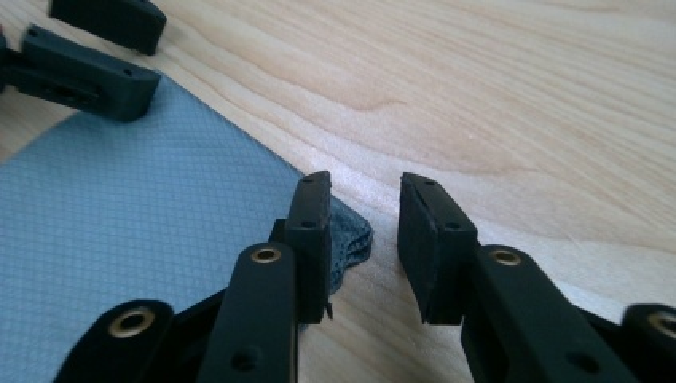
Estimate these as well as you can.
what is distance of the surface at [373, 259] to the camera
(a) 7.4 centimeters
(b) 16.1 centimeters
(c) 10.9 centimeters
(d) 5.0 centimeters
c
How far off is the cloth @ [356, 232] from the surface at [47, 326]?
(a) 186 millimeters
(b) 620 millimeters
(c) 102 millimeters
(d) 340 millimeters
c
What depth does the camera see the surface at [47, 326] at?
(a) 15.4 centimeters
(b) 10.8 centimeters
b
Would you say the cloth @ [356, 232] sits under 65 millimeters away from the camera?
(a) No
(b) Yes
a
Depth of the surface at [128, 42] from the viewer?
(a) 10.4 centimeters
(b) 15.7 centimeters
b
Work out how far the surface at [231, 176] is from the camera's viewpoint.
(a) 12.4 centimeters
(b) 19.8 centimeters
a
